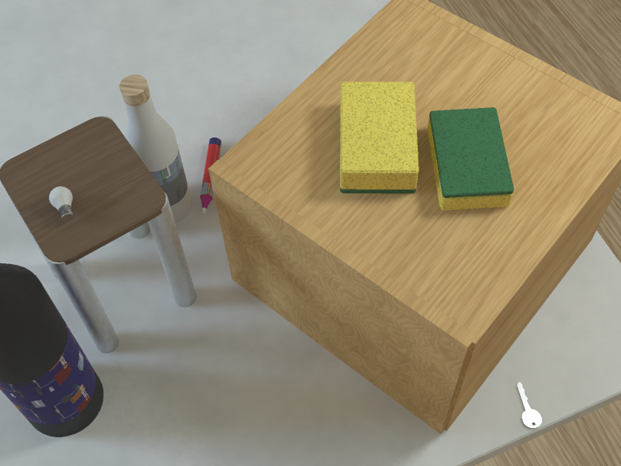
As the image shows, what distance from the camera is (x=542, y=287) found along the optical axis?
0.921m

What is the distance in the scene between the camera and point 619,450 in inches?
67.80

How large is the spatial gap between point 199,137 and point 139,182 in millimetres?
309

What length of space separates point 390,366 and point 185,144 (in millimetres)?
450

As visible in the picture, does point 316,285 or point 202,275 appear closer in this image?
point 316,285

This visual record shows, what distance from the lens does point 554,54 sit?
229.8cm

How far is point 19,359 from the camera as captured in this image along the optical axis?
0.776 meters

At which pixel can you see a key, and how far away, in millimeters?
(529, 412), 943 millimeters

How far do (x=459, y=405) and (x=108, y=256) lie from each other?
1.540ft

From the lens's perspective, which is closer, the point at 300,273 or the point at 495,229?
the point at 495,229

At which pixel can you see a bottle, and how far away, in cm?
(155, 144), 96.4 cm

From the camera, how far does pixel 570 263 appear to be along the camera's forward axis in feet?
3.313

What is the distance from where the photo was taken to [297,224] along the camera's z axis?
814 mm

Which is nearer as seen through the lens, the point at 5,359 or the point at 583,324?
the point at 5,359

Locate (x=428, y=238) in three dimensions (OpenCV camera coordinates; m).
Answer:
(0.112, 0.005, 0.803)

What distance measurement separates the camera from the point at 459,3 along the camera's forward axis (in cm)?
241.1

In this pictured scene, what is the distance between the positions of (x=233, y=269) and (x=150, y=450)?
22.7 centimetres

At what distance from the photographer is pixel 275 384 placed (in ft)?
3.187

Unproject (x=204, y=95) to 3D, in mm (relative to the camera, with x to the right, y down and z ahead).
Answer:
(-150, -194, 1204)
